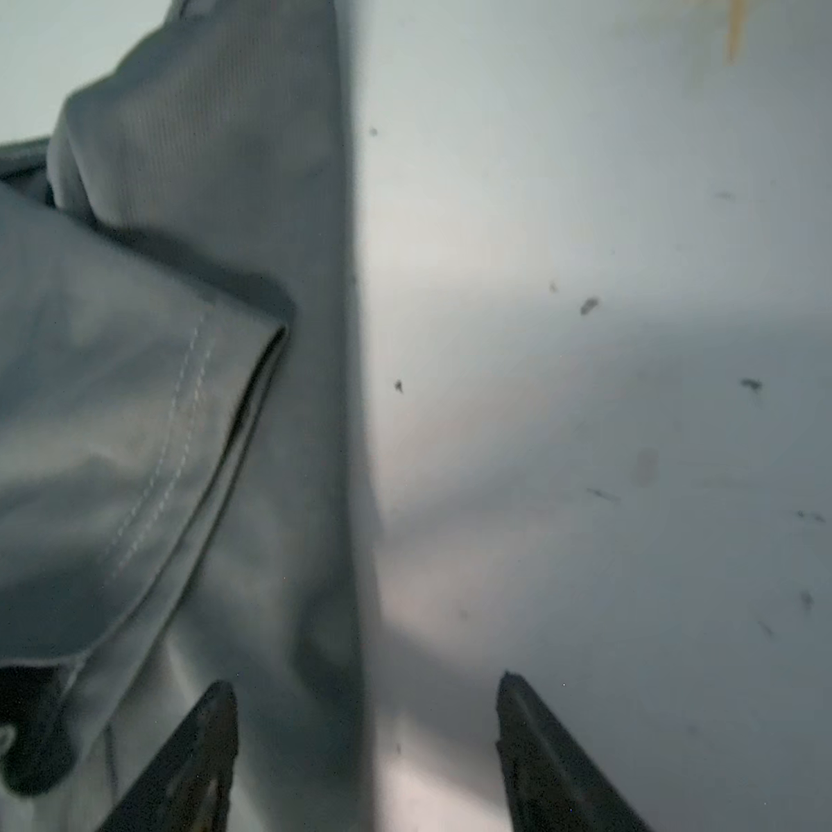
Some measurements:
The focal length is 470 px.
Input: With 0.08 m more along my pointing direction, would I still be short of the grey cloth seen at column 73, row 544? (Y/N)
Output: N
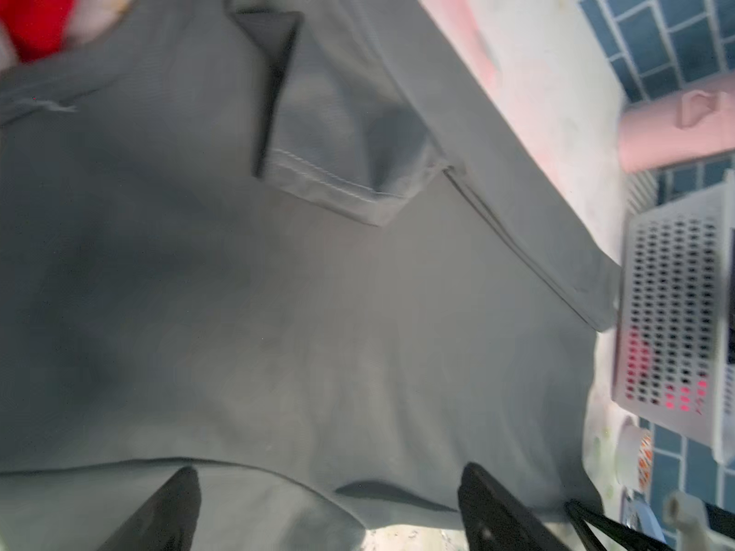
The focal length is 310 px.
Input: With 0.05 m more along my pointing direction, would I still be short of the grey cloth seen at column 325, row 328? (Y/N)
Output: Y
